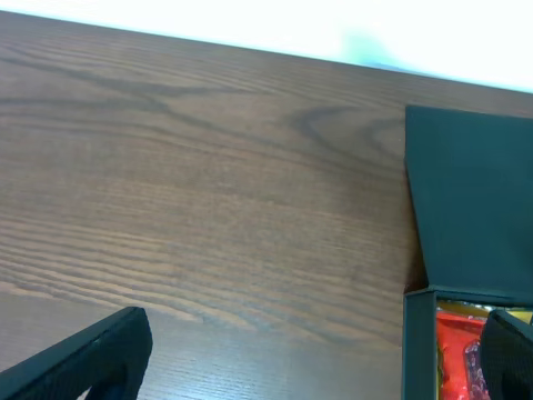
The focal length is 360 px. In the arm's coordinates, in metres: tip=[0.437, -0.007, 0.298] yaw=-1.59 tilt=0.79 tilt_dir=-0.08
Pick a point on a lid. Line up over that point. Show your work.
Lid: pixel (513, 248)
Spot straight below the gripper: (291, 325)
Gap right in the image ≈ 0.223 m
Gap up in the image ≈ 0.077 m
Image right, in the arm's axes = (cos(yaw), sin(yaw)) = (cos(-1.59), sin(-1.59)) = (-0.019, -1.000)
Image up, in the arm's axes = (-sin(yaw), cos(yaw)) = (1.000, -0.019)
Move = gap right * image right + gap up * image up = 0.223 * (-0.019, -1.000) + 0.077 * (1.000, -0.019) = (0.073, -0.224) m
New position = tip + move = (0.437, -0.007) + (0.073, -0.224) = (0.510, -0.231) m
Distance to move = sqrt(0.073^2 + (-0.224)^2) = 0.236 m
Lined up already (within 0.02 m)? 0.236 >= 0.02, so no
